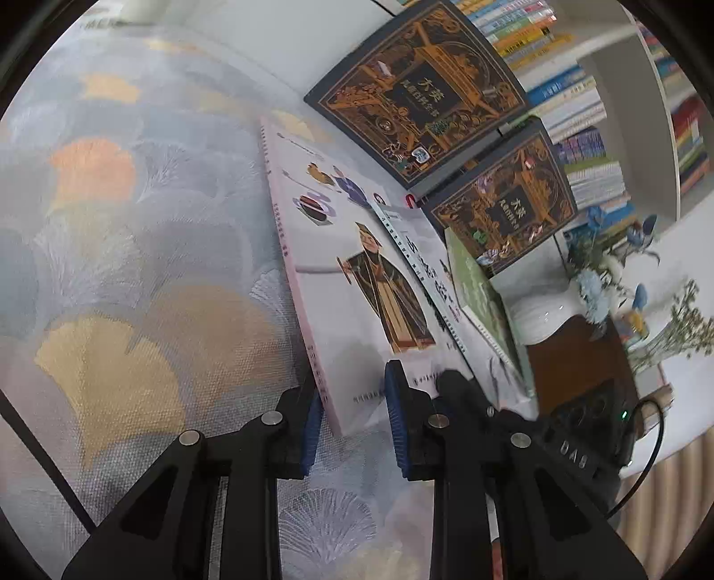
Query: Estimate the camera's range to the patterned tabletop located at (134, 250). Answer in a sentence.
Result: From the viewpoint of this photo, the patterned tabletop located at (134, 250) is 8.0 cm away.
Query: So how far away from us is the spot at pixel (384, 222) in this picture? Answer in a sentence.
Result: The spot at pixel (384, 222) has a depth from the camera of 23.8 cm.
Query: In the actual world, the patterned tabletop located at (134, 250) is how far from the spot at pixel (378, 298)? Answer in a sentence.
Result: The patterned tabletop located at (134, 250) and the spot at pixel (378, 298) are 13.4 cm apart.
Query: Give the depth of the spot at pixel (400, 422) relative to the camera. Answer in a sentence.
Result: The camera is separated from the spot at pixel (400, 422) by 8.4 cm.
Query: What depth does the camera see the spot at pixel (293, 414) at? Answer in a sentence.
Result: As far as I can tell, the spot at pixel (293, 414) is 8.5 cm from the camera.
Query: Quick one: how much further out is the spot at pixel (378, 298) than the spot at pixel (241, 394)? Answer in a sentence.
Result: The depth of the spot at pixel (378, 298) exceeds that of the spot at pixel (241, 394) by 7.7 cm.
